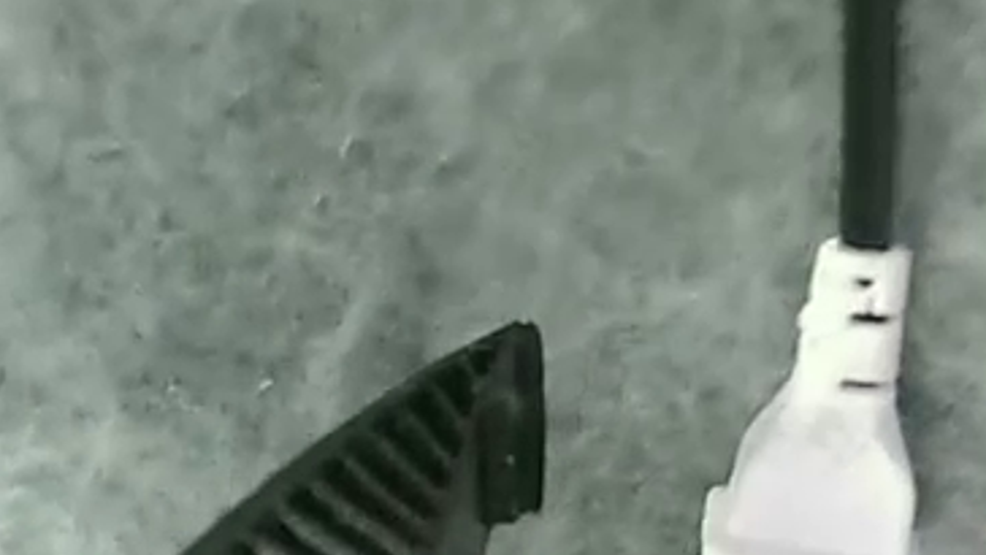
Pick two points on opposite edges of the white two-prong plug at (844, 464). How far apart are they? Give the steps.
Actual size ≈ 1.9 cm
Endpoints: (734, 470), (910, 462)
Size in the image = sqrt((910 - 734)^2 + (470 - 462)^2) = 176 px
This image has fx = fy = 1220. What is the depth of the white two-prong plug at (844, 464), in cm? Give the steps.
Distance from the camera = focal length * actual size / size in the image = 1220 * 1.9 / 176 = 13.2 cm
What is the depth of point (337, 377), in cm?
14.8
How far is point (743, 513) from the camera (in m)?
0.131
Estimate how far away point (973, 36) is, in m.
0.123
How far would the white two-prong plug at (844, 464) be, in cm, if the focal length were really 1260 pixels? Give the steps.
Distance from the camera = focal length * actual size / size in the image = 1260 * 1.9 / 176 = 13.6 cm
